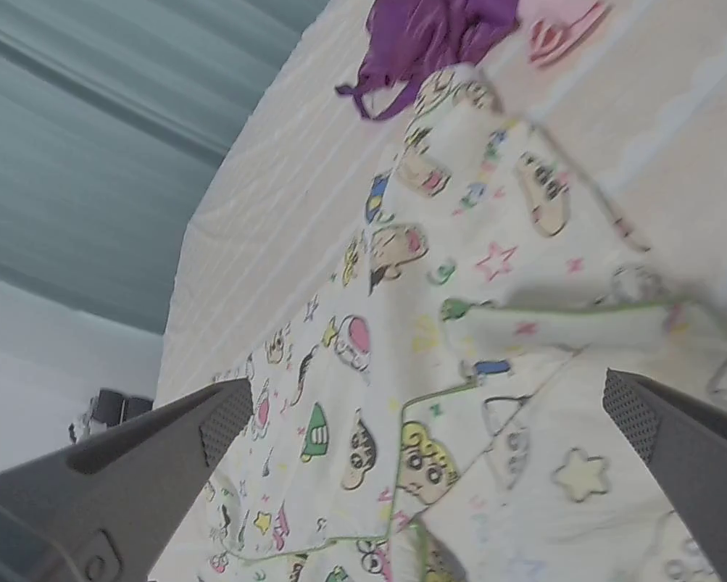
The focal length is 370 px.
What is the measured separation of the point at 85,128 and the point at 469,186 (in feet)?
5.934

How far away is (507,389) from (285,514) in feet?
0.799

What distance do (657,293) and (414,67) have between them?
28.3 cm

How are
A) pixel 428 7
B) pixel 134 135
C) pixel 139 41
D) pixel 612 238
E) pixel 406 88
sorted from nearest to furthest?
pixel 612 238 < pixel 428 7 < pixel 406 88 < pixel 139 41 < pixel 134 135

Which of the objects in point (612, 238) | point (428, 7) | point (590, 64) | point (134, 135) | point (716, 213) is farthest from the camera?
point (134, 135)

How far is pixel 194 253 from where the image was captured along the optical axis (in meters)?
1.133

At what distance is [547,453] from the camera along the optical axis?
16.6 centimetres

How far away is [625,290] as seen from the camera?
0.149 meters

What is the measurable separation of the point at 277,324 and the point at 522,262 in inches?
12.62

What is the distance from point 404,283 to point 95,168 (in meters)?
1.858

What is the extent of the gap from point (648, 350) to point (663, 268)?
37 mm

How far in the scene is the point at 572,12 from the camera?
182 mm

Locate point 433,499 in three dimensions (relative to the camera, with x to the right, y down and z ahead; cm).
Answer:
(3.7, 12.3, 21.1)

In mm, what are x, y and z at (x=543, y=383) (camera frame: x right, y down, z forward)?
(87, 49, 176)

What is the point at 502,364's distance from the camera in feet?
0.650

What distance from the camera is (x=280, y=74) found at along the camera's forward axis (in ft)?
3.265

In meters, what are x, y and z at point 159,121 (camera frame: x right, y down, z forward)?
(-0.890, -0.663, 1.394)

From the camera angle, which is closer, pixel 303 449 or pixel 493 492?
pixel 493 492

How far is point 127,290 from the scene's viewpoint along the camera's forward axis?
2143 mm

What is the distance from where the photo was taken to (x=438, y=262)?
0.821 feet

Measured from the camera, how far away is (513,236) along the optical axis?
0.208m

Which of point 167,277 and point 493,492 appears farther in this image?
point 167,277

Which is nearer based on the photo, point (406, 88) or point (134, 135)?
point (406, 88)
